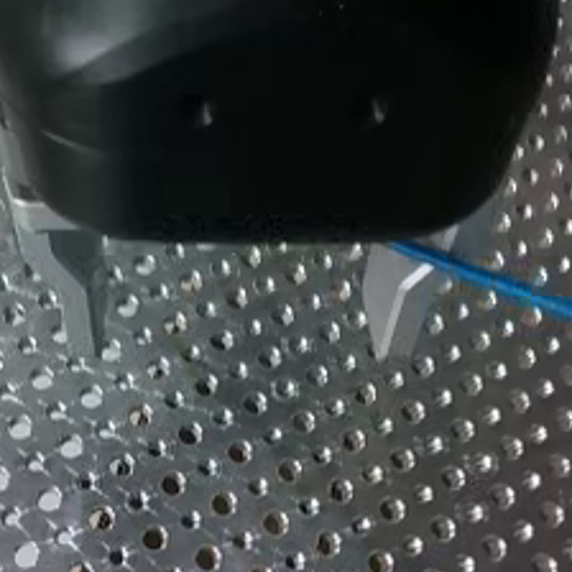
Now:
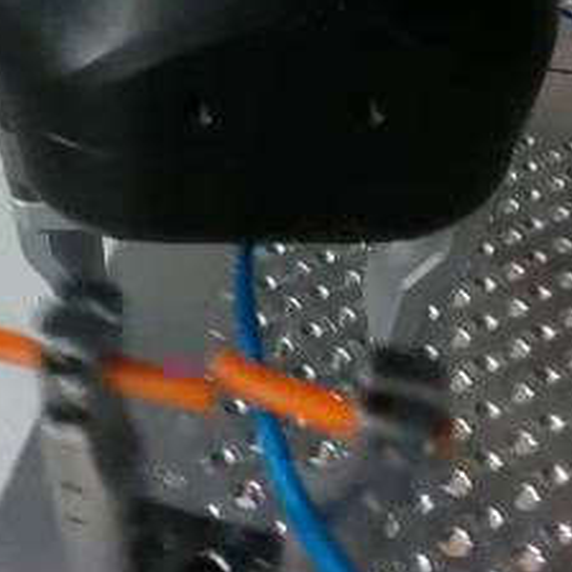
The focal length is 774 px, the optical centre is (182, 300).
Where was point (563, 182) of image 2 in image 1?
out of view
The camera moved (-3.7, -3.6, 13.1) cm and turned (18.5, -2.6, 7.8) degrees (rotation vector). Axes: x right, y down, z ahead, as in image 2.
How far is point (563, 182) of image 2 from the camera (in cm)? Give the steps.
Match in image 1: out of view, so can't triangulate
Depth by eye ≈ 33.9 cm
